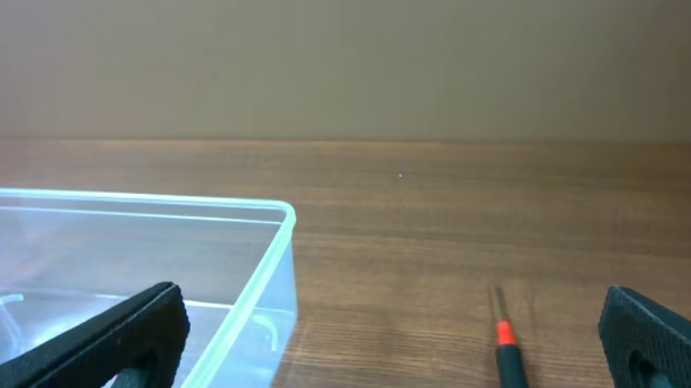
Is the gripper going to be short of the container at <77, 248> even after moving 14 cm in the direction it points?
yes
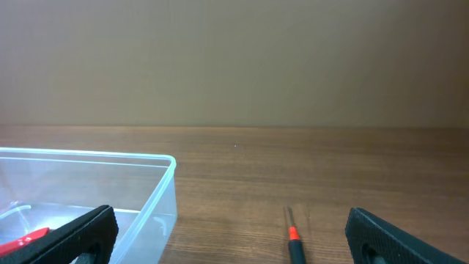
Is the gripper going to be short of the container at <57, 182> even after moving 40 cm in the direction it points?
no
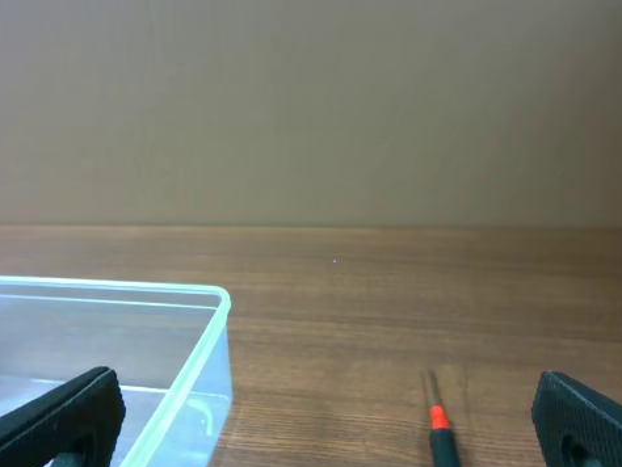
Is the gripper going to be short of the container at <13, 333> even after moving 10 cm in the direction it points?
yes
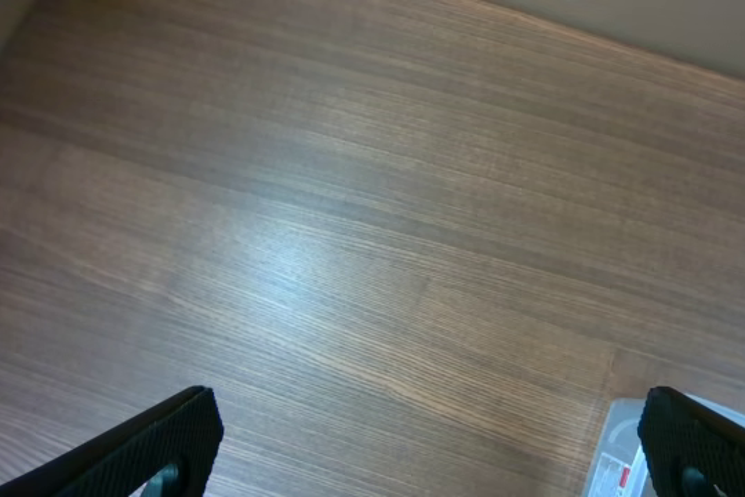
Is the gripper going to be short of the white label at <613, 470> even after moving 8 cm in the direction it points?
yes
